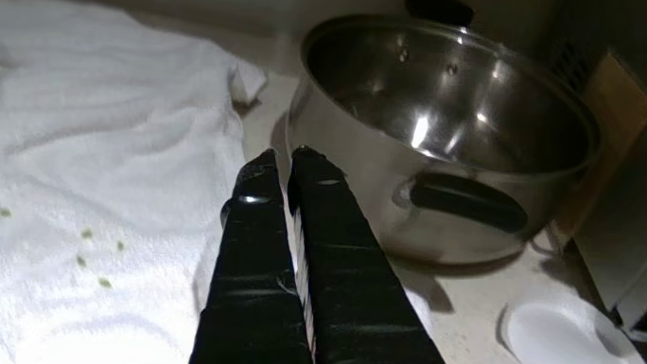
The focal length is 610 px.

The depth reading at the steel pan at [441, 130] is 60.9 centimetres.
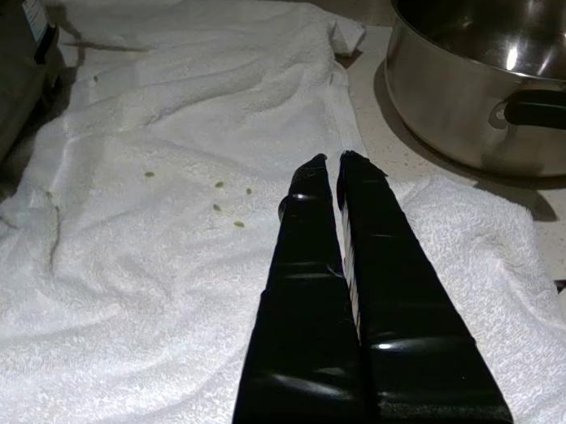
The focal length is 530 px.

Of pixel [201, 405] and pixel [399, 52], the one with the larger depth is pixel [399, 52].
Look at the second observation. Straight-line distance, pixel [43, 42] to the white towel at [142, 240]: 21.3 centimetres.
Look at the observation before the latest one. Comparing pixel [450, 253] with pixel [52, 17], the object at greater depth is pixel [52, 17].
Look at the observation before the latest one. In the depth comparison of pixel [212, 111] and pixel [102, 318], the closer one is pixel [102, 318].
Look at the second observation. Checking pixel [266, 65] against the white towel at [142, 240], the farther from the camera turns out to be pixel [266, 65].
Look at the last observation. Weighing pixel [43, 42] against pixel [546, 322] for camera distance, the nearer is pixel [546, 322].
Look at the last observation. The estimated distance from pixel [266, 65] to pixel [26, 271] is 30.9 centimetres.
